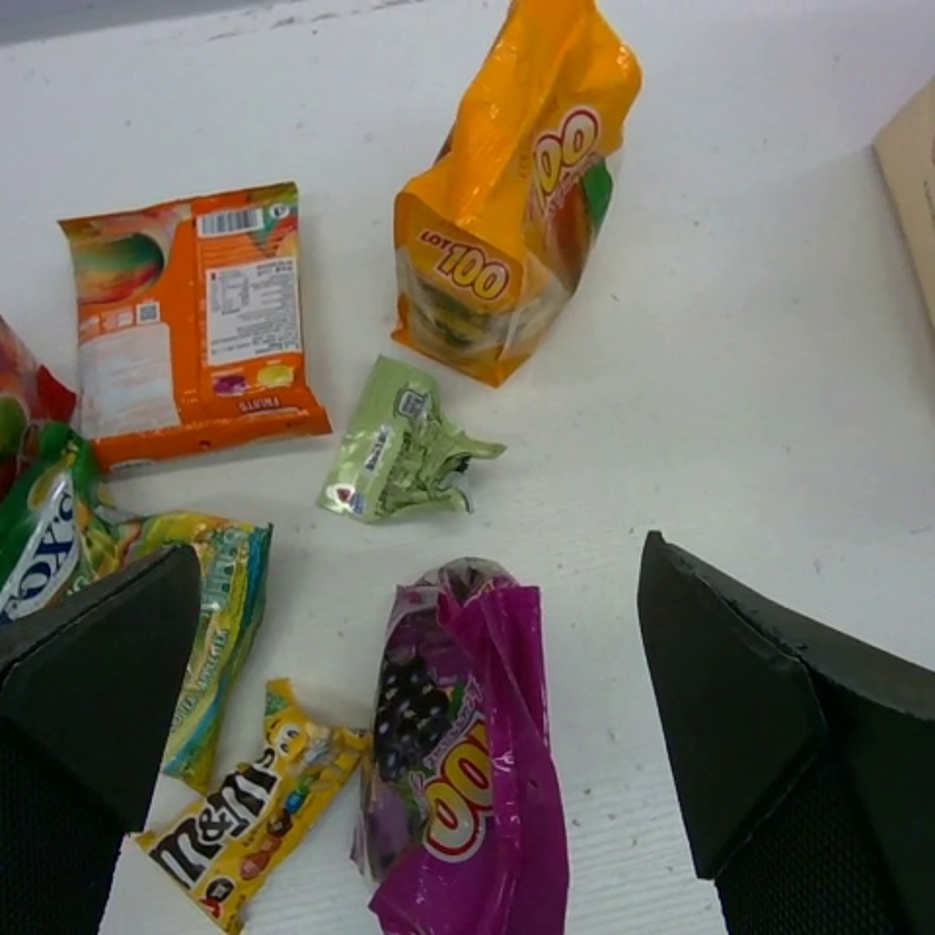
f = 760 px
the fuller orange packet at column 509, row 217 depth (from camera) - 297mm
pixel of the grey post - not in the image
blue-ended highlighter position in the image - blue-ended highlighter not visible
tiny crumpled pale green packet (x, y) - column 392, row 448
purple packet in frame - yes
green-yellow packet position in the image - column 53, row 556
